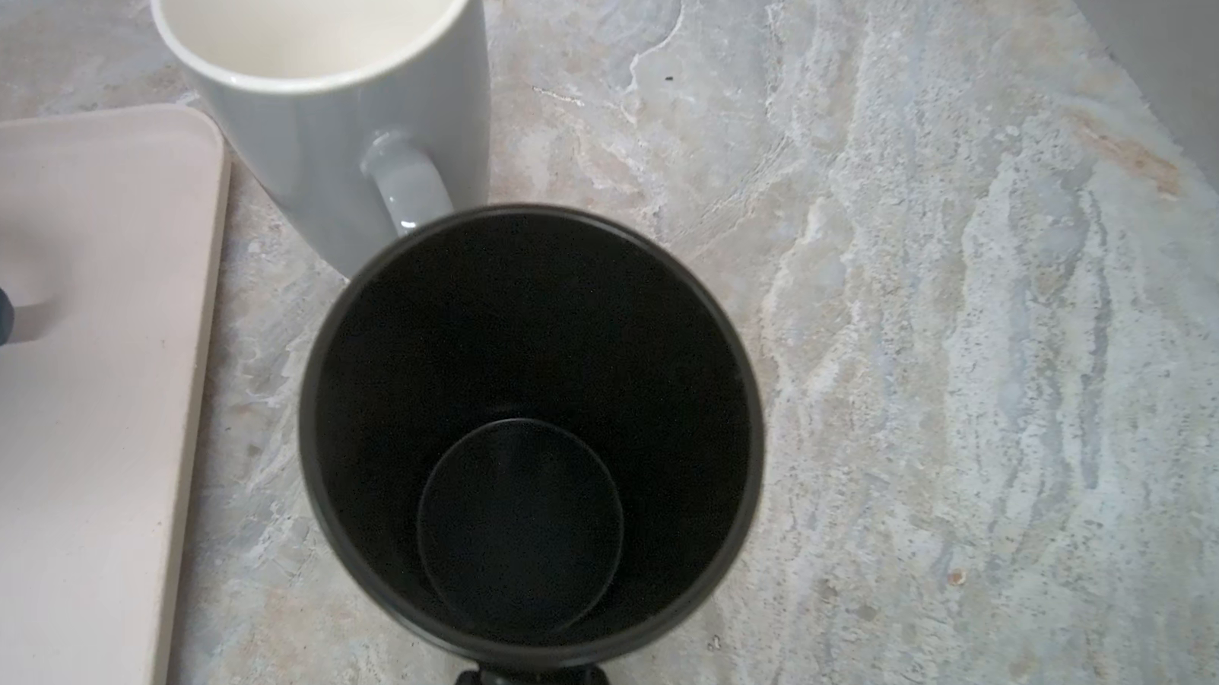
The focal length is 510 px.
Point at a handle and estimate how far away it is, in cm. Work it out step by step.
Position in the image: (399, 168)
Edges: (380, 193), (433, 164)
Apparent size = sqrt((433 - 380)^2 + (193 - 164)^2) = 60 px
Real size ≈ 1.4 cm
Depth = focal length * real size / apparent size = 510 * 1.4 / 60 = 11.9 cm
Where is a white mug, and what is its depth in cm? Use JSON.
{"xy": [318, 19], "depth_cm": 16.1}
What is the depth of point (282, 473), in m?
0.191
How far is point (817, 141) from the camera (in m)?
0.245
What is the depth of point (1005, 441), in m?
0.190
